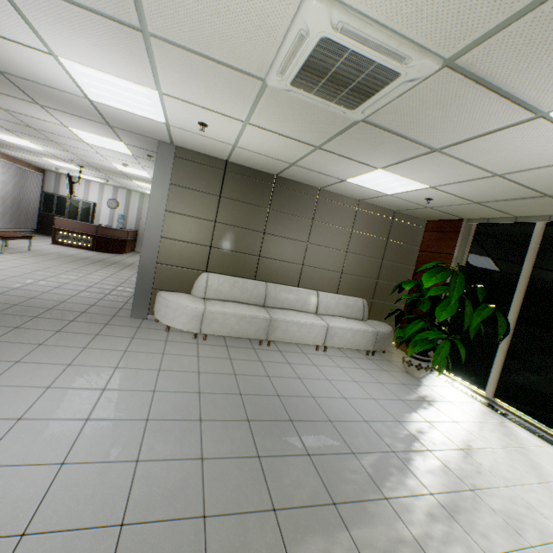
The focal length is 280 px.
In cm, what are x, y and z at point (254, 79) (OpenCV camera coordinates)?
(-20, -177, 249)

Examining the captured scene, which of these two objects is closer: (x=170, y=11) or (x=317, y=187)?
(x=170, y=11)

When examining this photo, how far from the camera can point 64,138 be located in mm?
6324

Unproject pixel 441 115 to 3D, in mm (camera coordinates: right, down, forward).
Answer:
(1445, -1415, 2428)

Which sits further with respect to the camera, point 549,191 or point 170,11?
point 549,191

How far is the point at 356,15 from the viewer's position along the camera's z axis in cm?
163

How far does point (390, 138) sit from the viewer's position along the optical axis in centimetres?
304

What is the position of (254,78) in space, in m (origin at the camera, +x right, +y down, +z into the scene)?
(-0.20, -1.77, 2.47)

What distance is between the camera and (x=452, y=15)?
1.51 meters

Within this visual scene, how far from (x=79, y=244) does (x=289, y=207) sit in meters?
11.0

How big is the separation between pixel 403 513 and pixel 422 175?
391cm

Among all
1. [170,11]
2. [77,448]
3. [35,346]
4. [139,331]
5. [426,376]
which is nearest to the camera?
[170,11]

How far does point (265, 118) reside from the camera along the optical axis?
321cm

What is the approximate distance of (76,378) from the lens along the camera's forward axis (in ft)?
10.0

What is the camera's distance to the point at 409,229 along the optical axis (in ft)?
22.2

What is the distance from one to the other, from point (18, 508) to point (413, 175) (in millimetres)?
5134

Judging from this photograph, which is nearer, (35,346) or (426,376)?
(35,346)

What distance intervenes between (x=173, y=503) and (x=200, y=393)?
1.38 meters

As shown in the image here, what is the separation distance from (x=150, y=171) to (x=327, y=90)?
288 inches

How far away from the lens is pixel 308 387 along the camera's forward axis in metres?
3.98

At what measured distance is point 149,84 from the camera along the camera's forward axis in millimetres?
2975

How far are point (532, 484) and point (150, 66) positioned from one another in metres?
5.71

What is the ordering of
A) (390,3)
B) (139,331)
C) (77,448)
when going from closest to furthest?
(390,3)
(77,448)
(139,331)
